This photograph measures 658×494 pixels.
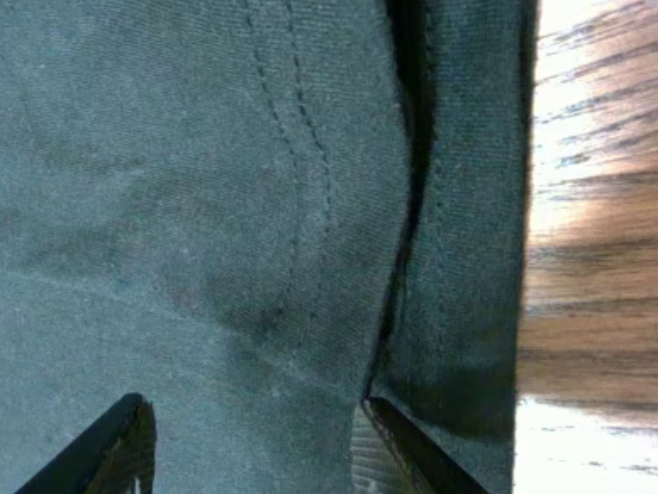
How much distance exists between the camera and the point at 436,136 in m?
0.091

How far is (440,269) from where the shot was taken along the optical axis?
97mm

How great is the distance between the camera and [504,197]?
9.0 cm

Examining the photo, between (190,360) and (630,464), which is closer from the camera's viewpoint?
(630,464)

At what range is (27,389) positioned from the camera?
156 mm

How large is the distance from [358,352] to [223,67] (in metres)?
0.060

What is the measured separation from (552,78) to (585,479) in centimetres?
6.8

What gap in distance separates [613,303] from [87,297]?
11.3 cm

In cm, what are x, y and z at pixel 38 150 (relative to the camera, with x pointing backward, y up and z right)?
(-12.2, 2.3, -6.9)

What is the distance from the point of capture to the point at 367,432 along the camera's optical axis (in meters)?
0.092

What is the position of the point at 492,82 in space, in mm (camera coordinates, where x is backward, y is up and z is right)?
(-85, 25, 24)

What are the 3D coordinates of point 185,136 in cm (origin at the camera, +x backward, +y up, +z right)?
(-10.6, 2.2, -2.9)

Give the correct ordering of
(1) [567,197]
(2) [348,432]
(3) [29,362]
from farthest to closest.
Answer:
(3) [29,362], (2) [348,432], (1) [567,197]

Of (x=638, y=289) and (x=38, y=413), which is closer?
(x=638, y=289)

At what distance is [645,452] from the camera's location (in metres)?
0.098

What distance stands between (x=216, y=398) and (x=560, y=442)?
70 millimetres

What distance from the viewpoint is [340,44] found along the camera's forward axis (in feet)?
0.294

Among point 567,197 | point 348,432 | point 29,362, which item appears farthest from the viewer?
point 29,362

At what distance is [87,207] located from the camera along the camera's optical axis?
122 mm

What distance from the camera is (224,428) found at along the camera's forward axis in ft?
0.422

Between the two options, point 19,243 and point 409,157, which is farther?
point 19,243

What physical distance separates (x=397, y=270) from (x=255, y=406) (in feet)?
0.158

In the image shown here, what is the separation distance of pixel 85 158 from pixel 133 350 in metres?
0.049
